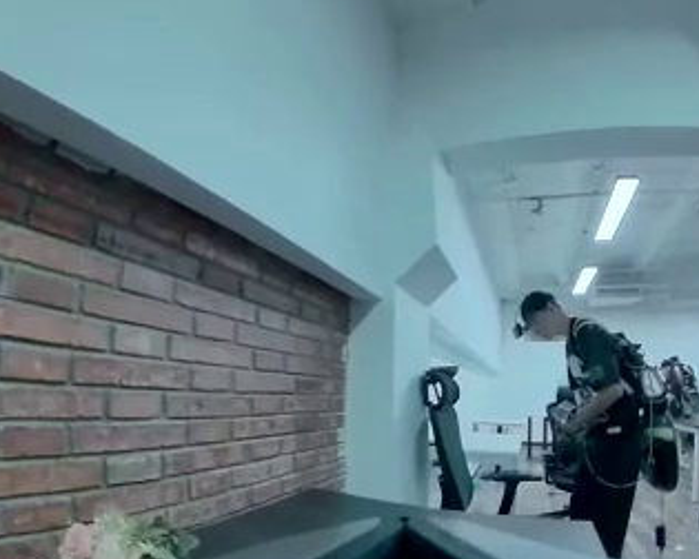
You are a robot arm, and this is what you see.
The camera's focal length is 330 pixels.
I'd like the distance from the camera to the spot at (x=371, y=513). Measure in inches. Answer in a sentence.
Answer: The camera is separated from the spot at (x=371, y=513) by 27.0 inches.
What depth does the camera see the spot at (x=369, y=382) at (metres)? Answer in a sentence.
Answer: In this image, the depth of the spot at (x=369, y=382) is roughly 1.177 metres.
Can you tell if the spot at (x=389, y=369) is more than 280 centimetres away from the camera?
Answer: No
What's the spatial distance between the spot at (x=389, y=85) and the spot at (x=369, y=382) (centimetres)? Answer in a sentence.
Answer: A straight line from the spot at (x=389, y=85) to the spot at (x=369, y=382) would be 141.1 centimetres long.
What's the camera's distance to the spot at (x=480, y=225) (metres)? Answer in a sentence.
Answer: The spot at (x=480, y=225) appears at a camera distance of 3.787 metres.
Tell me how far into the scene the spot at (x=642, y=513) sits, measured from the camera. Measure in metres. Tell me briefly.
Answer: The spot at (x=642, y=513) sits 1.768 metres from the camera.
